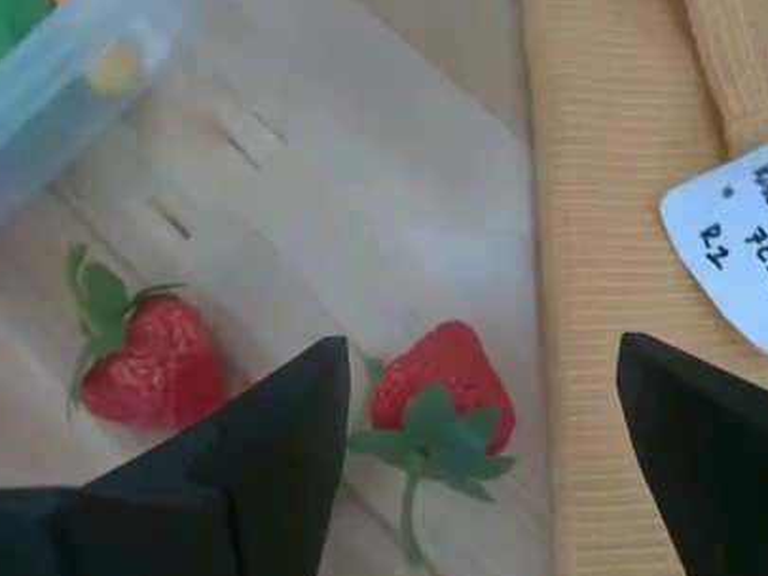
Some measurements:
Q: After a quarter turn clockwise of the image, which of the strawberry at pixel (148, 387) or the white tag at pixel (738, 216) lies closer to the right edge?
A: the white tag
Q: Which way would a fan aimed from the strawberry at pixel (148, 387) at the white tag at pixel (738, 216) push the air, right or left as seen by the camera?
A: right
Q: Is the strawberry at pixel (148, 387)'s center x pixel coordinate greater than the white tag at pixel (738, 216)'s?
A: no
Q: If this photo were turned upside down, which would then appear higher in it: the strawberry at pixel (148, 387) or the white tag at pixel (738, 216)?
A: the strawberry
